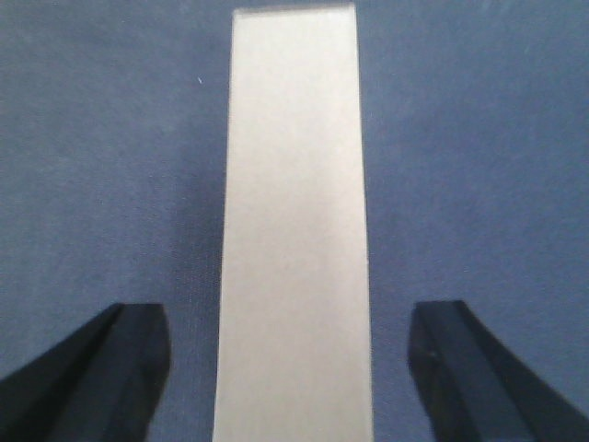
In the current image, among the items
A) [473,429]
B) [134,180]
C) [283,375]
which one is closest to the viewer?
[473,429]

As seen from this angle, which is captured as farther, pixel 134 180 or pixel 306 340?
pixel 134 180

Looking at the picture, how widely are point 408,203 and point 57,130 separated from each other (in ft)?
0.898

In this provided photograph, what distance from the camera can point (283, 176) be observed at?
18.0cm

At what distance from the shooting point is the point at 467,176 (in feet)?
1.093

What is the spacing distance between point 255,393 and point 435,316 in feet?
0.266

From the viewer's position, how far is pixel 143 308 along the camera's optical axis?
0.102 meters

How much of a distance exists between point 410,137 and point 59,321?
0.282 metres

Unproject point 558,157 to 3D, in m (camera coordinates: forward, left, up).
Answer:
(0.335, -0.197, 0.033)

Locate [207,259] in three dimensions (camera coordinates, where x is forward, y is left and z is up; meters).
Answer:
(0.321, 0.055, -0.040)

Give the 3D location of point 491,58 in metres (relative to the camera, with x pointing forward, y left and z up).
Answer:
(0.364, -0.162, 0.114)

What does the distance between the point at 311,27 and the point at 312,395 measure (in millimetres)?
150

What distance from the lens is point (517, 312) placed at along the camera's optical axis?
0.302 meters

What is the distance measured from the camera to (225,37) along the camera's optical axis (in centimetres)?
37.9

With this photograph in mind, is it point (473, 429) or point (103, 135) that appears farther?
point (103, 135)

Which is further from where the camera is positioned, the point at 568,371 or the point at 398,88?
the point at 398,88

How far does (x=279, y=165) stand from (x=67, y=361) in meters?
0.114

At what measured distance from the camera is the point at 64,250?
0.327 meters

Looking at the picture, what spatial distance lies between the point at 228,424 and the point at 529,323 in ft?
0.756

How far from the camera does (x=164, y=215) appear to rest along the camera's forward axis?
0.332 m

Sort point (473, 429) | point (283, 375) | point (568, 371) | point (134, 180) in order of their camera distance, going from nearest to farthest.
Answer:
point (473, 429) < point (283, 375) < point (568, 371) < point (134, 180)

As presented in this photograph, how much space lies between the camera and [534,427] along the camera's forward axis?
6.6 centimetres

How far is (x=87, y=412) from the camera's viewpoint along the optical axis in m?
0.072
